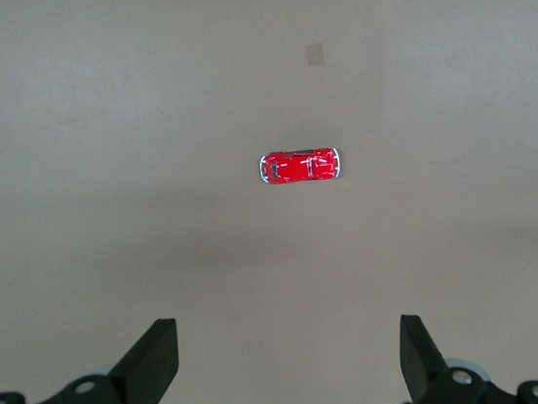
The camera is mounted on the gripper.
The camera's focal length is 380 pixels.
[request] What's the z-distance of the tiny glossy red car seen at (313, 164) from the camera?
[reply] Looks like 54.4 centimetres.
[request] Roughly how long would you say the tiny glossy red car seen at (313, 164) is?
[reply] close to 11.9 centimetres
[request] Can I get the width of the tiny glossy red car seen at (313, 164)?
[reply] It's about 4.4 centimetres across.
